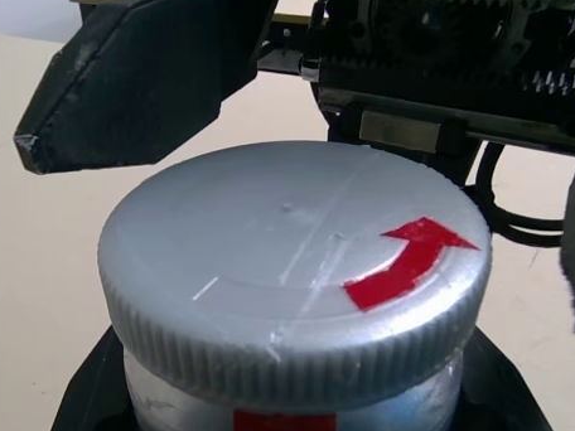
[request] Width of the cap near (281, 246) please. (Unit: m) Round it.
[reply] 0.05 meters
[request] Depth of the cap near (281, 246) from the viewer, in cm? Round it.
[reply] 7 centimeters
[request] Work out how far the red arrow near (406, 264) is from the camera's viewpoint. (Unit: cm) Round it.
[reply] 7 centimeters
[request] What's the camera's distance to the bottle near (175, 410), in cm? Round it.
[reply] 7 centimeters
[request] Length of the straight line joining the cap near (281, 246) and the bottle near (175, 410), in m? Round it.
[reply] 0.03 meters
